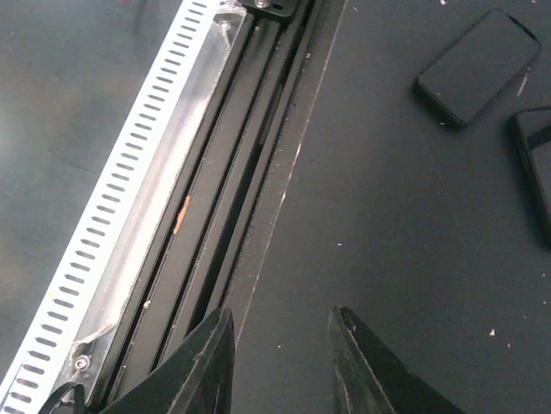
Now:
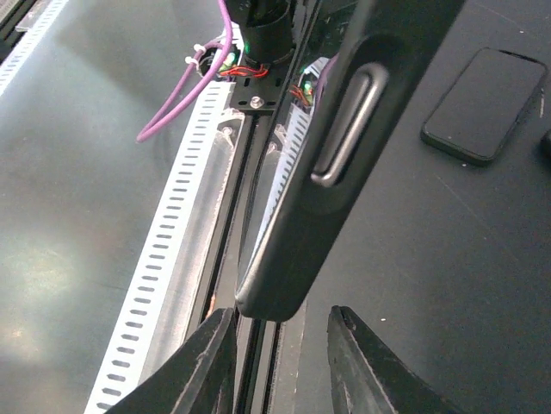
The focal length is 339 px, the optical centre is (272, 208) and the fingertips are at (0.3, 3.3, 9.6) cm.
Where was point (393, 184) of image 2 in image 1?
[377, 126]
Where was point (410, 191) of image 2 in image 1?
[389, 136]
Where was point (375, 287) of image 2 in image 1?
[338, 216]
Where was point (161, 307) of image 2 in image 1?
[135, 197]
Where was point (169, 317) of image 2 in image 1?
[142, 209]
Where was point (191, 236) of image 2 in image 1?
[173, 133]
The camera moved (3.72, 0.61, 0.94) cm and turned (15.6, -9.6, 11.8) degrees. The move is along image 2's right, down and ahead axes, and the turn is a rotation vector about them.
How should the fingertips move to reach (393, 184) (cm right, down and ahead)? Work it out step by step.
In image 1: (377, 126)
Lens distortion: small
With the camera's turn undone = (377, 126) rotated by (-15.6, 9.6, -11.8) degrees = (427, 191)
Shift in x = 427 − 393 = 34 px
Pixels from centre = 427 − 272 = 155 px
Depth = (focal length × move right − pixels from centre × move ahead) / shift = (339 × 3.72 − 155 × 0.94) / 34 = (1261.08 − 145.7) / 34 = 1115.38 / 34 = 32.8 cm
Right of the camera ≈ 11.9 cm
Down from the camera ≈ -2.3 cm
From the fingertips = (right, down, depth) − fingertips = (11.9, -2.3, 32.8) − (0.3, 3.3, 9.6) = (11.6, -5.6, 23.2) cm
If I closed now, would that point be between the fingertips? no
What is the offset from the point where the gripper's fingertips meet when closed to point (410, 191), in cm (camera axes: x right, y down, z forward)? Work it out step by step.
In image 1: (389, 136)
Lens distortion: small
With the camera's turn undone = (389, 136) rotated by (-15.6, 9.6, -11.8) degrees = (443, 198)
Shift in x = 443 − 410 = 33 px
Pixels from centre = 443 − 272 = 171 px
Depth = (focal length × move right − pixels from centre × move ahead) / shift = (339 × 3.72 − 171 × 0.94) / 33 = (1261.08 − 160.74) / 33 = 1100.34 / 33 = 33.3 cm
Right of the camera ≈ 13.7 cm
Down from the camera ≈ -1.6 cm
From the fingertips = (right, down, depth) − fingertips = (13.7, -1.6, 33.3) − (0.3, 3.3, 9.6) = (13.4, -4.9, 23.7) cm
If I closed now, would that point be between the fingertips? no
